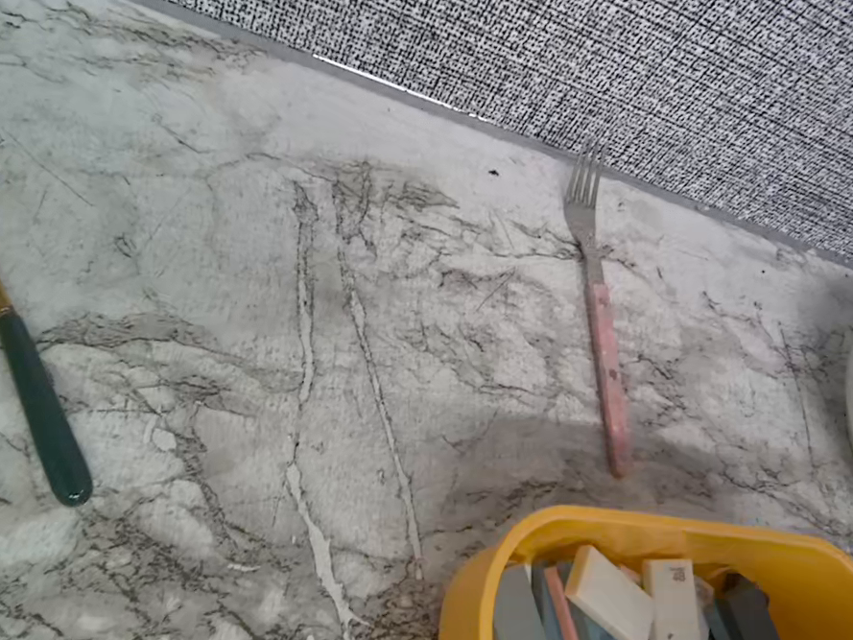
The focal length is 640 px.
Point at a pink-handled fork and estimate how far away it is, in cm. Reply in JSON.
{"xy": [582, 182], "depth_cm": 44.7}
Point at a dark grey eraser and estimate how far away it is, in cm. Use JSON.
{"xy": [519, 634], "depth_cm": 29.3}
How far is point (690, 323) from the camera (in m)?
0.441
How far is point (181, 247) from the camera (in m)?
0.324
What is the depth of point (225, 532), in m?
0.283
